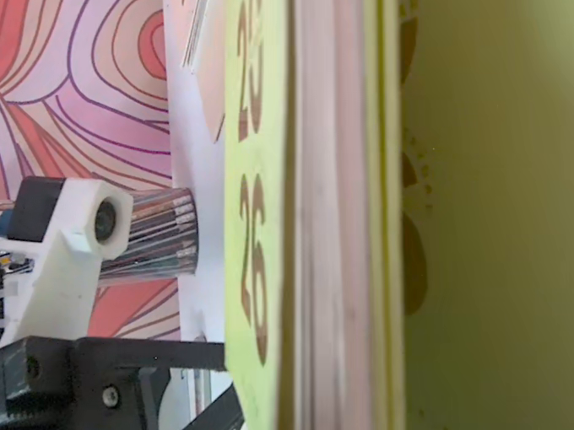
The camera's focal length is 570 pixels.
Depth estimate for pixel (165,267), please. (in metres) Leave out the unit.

0.572

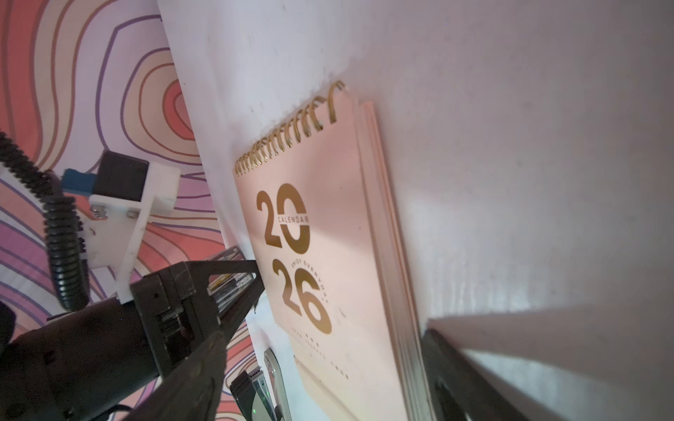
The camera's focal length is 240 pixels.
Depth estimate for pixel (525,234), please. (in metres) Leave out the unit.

0.060

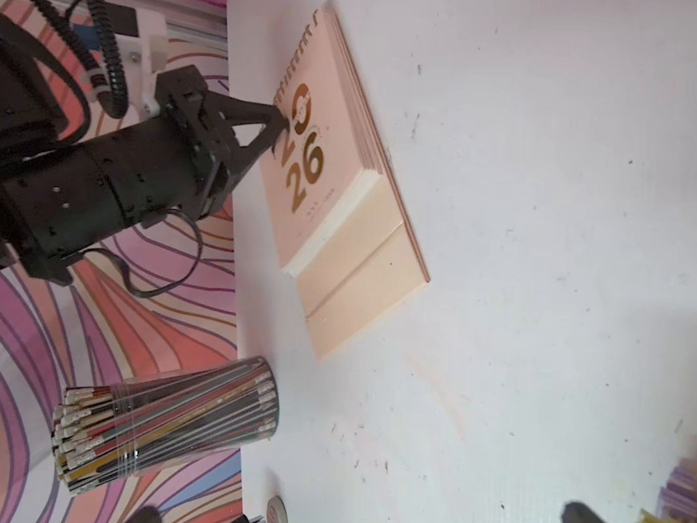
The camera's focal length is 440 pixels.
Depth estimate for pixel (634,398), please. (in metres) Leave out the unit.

0.166

